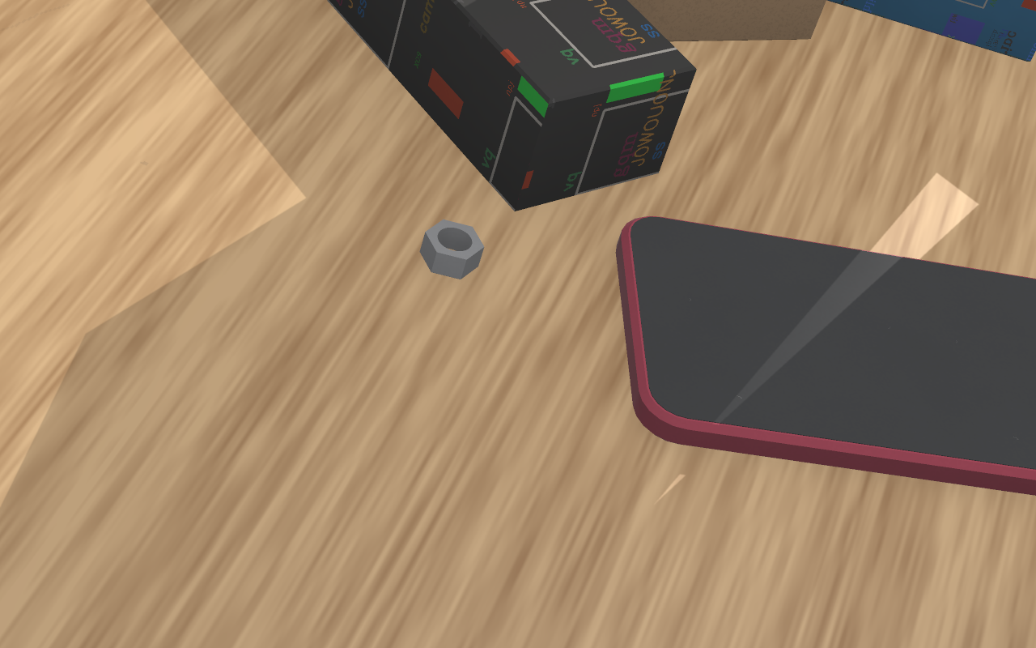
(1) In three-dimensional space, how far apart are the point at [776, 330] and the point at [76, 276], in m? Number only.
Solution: 0.167
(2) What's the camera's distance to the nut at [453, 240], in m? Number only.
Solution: 0.527
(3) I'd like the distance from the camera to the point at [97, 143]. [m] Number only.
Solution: 0.525
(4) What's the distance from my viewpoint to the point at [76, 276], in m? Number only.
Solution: 0.490
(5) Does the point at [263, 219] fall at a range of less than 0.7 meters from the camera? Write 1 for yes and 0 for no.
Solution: 1
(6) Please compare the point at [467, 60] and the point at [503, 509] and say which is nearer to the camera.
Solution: point at [503, 509]
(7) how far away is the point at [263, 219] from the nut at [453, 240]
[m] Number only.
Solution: 0.047
